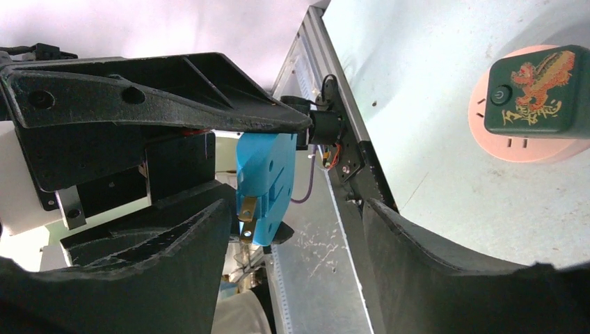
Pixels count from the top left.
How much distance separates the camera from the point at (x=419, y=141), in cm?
~40 cm
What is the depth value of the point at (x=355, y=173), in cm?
~51 cm
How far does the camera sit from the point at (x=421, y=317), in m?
~0.08 m
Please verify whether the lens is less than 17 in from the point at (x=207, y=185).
yes
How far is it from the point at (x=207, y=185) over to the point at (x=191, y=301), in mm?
~127 mm
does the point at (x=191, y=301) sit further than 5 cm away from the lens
yes
